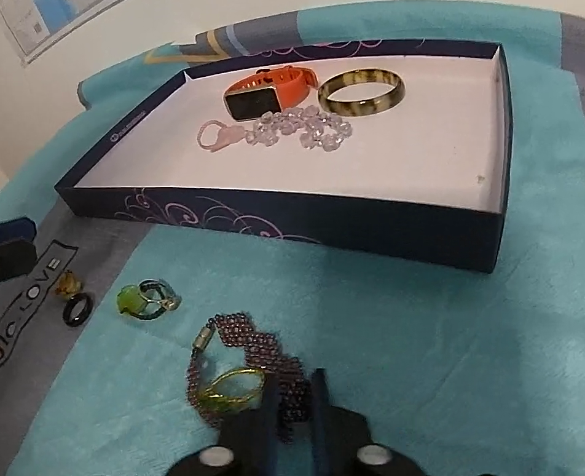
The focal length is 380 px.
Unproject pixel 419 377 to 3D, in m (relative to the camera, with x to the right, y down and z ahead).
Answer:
(0.043, 0.045, 0.114)

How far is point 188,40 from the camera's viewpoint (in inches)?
16.58

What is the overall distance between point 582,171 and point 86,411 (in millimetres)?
276

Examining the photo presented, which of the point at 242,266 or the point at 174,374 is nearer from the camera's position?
the point at 174,374

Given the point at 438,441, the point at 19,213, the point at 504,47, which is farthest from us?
the point at 19,213

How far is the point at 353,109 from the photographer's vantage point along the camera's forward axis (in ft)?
0.764

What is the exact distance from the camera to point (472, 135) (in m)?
0.194

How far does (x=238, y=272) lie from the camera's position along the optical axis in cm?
17.2

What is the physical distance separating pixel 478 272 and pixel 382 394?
0.062 meters

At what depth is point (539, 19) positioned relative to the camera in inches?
9.17

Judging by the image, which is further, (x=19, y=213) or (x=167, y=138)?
(x=19, y=213)

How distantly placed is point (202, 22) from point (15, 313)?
0.383 meters

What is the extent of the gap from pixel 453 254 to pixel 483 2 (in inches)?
10.99

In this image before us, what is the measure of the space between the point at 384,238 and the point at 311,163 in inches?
3.35

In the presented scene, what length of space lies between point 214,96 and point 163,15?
203 mm

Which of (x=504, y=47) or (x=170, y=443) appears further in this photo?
(x=504, y=47)

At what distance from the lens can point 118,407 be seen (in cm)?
14.0

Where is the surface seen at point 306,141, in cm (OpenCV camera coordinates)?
(0.9, -6.0, 22.8)

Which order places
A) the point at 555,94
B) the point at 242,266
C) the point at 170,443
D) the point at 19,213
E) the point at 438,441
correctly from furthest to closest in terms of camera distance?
the point at 19,213 → the point at 555,94 → the point at 242,266 → the point at 170,443 → the point at 438,441

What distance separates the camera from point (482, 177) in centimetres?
17.0

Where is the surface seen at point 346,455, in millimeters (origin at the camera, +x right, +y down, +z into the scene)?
(13, 49, 75)

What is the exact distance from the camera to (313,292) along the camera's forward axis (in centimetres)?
15.2

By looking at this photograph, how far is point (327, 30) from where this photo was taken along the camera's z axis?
33.7 centimetres
